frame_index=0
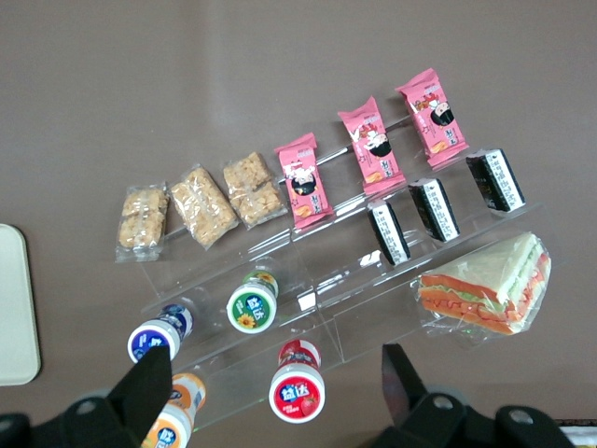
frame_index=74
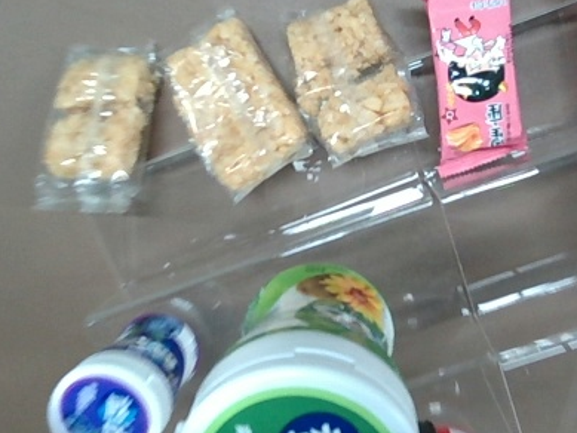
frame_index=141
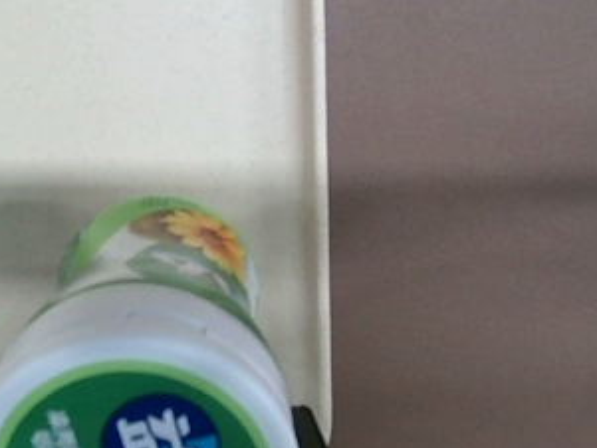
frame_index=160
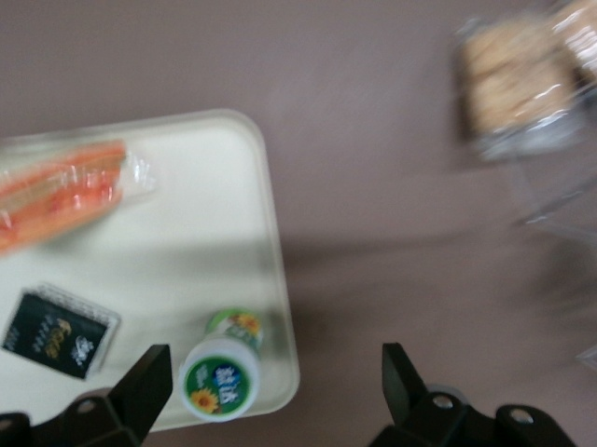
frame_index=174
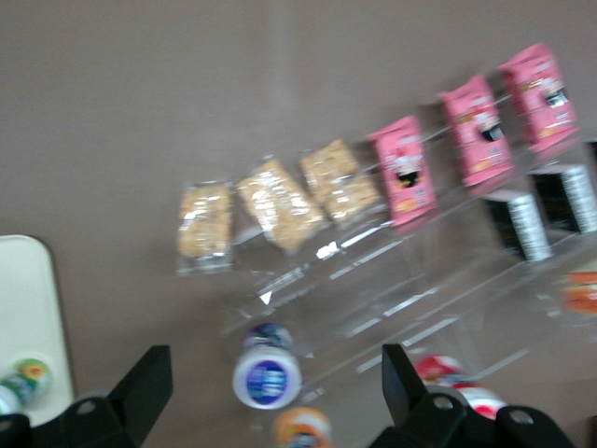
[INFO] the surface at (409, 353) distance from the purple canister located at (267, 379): 278 millimeters
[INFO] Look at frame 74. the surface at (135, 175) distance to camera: 404 millimeters
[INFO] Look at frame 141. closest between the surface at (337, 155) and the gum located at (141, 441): the gum located at (141, 441)
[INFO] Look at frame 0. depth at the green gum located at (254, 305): 410 millimeters
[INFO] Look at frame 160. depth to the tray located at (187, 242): 314 millimeters
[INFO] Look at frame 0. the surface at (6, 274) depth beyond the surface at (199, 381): 151 millimeters
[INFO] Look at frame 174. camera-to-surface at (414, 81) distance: 485 millimeters
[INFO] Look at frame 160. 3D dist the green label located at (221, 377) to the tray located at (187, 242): 134 millimeters
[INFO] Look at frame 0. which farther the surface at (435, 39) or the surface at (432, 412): the surface at (435, 39)
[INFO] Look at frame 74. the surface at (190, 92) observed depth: 402 millimeters
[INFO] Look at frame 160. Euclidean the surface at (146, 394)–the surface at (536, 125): 296 millimeters
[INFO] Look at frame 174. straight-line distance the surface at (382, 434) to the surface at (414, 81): 492 millimeters
